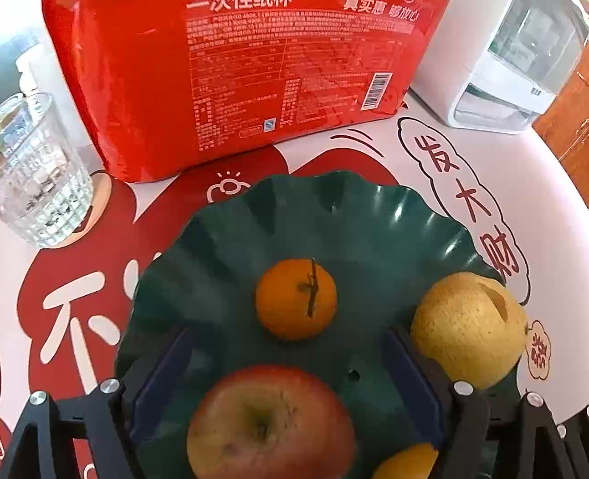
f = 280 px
<question>What's the z-distance of pixel 343,272 from the camera? [cm] Just the number.</question>
<answer>16</answer>
<question>From the viewpoint of this shot, is pixel 180,242 under 20 centimeters away? (Y/N)</question>
<answer>Y</answer>
<question>Give a pixel on a dark green scalloped plate, and its distance along the optical axis in cm.</question>
<answer>176,265, 13 centimeters</answer>
